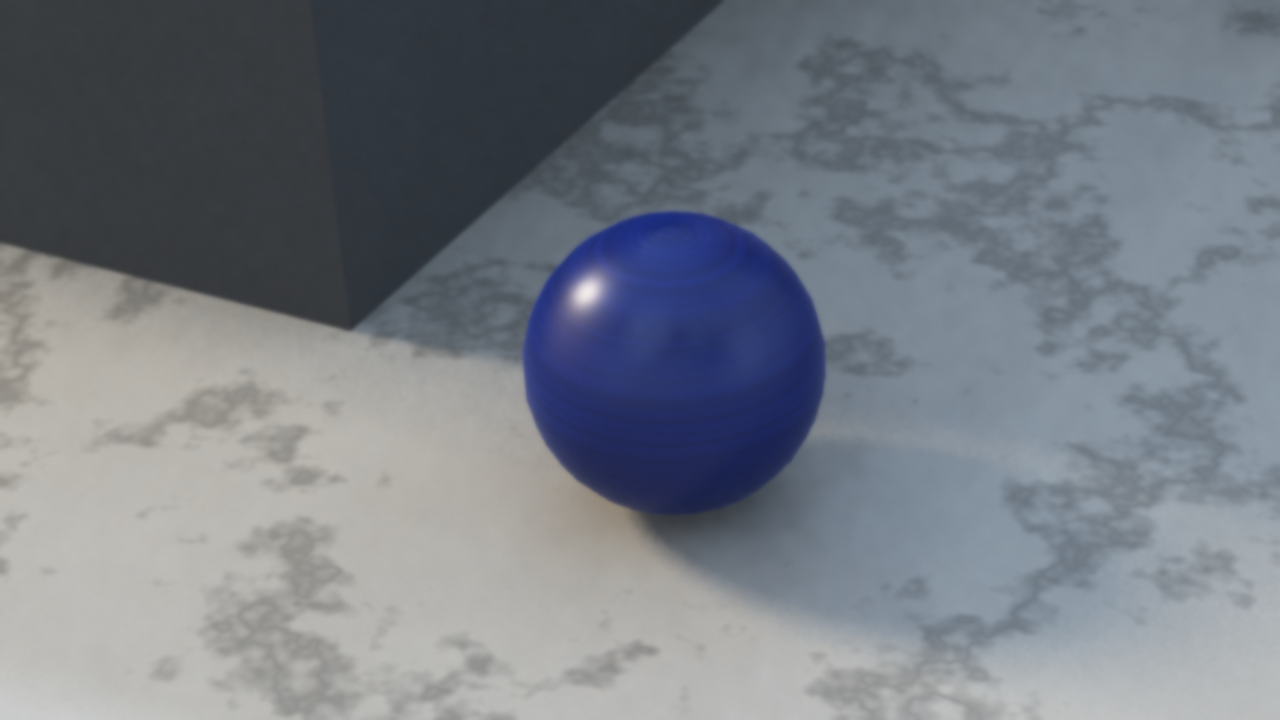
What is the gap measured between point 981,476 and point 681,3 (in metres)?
0.16

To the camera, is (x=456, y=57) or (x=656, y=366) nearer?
(x=656, y=366)

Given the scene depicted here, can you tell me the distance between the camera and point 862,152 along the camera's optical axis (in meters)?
0.44

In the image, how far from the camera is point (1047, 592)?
1.074ft

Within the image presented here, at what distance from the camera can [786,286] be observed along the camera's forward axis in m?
0.33

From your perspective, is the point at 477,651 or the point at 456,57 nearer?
the point at 477,651

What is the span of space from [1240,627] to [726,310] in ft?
0.26

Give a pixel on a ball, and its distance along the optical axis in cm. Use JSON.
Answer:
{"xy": [674, 363], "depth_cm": 31.9}

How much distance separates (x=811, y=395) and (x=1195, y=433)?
2.57 inches

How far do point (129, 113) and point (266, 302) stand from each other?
0.04 meters

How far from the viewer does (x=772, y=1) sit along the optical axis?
1.624 feet

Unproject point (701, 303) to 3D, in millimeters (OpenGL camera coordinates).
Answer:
(8, 8, -320)

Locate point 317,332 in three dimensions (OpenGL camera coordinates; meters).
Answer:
(-0.053, 0.004, -0.392)

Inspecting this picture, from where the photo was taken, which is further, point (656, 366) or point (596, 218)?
point (596, 218)

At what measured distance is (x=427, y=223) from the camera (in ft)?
1.33

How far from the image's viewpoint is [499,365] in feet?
1.25

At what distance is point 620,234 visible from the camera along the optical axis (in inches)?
13.01

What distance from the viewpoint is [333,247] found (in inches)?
15.12
